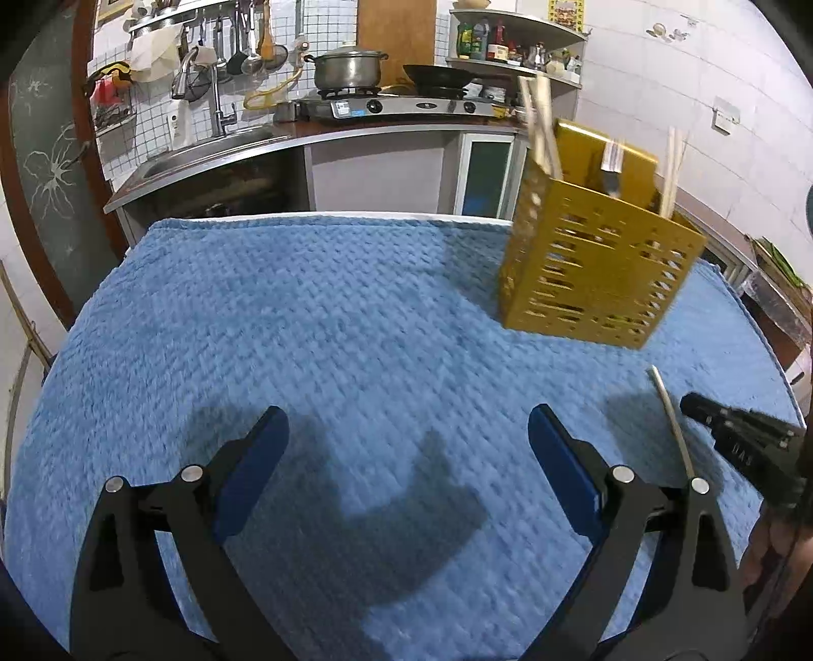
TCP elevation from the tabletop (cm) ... 6
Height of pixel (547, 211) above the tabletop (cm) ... 11
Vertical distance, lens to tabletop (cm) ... 18
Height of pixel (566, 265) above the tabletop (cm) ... 7
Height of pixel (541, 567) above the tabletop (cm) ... 0
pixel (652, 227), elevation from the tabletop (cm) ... 12
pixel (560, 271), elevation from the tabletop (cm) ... 6
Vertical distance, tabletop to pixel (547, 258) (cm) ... 7
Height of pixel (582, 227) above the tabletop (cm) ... 10
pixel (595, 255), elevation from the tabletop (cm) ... 8
